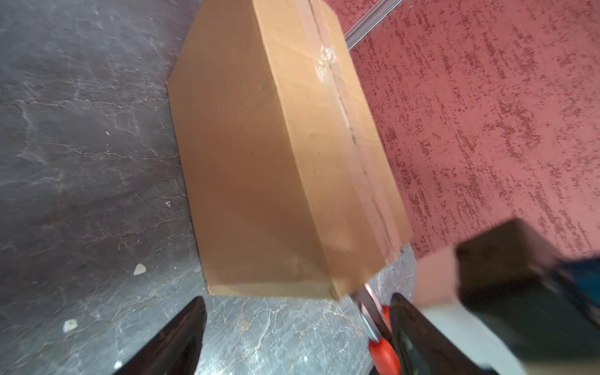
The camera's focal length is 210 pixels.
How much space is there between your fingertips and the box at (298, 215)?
1.7 in

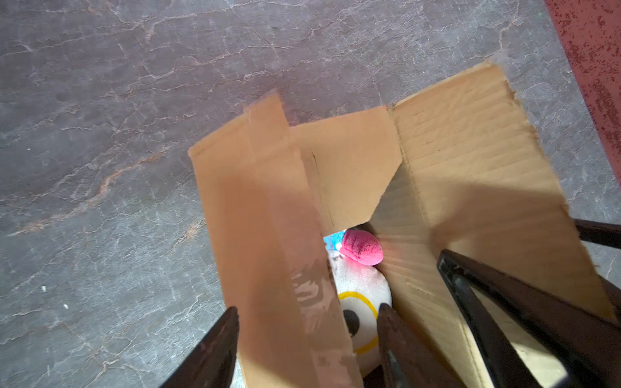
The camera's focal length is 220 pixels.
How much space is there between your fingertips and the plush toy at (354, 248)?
4.5 in

